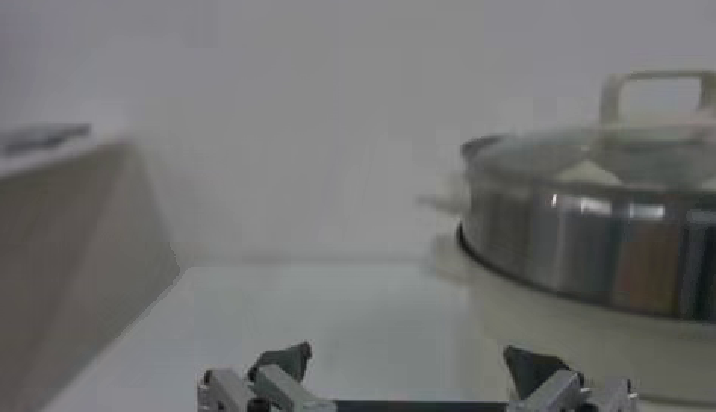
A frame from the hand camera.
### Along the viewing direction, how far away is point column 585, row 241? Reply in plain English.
Approximately 29.0 centimeters.

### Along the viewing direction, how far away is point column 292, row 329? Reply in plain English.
Approximately 58.5 centimeters.

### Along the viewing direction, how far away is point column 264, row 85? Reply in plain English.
Approximately 73.4 centimeters.

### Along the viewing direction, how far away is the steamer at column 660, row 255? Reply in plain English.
Approximately 26.8 centimeters.

